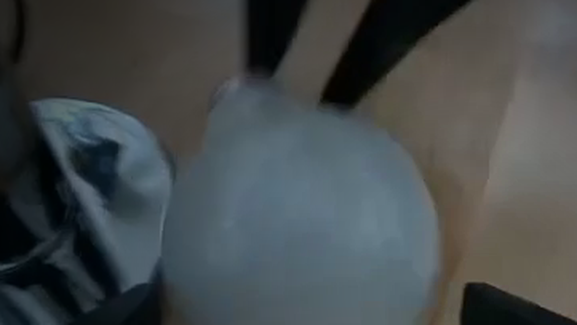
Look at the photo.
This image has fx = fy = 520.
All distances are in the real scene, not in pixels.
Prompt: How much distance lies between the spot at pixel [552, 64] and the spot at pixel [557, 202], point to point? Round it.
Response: 8 centimetres

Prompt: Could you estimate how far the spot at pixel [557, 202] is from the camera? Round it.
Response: 17 centimetres

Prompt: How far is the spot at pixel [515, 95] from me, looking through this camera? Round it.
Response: 21 centimetres

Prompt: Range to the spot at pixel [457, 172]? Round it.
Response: 18 centimetres

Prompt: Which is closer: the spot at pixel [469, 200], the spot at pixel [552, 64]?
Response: the spot at pixel [469, 200]

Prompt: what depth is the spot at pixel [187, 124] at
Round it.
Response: 20 centimetres

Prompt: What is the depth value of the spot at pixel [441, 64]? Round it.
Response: 22 centimetres

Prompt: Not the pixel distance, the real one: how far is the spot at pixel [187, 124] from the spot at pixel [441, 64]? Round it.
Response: 11 centimetres

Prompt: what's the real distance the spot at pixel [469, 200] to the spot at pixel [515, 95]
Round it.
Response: 6 centimetres

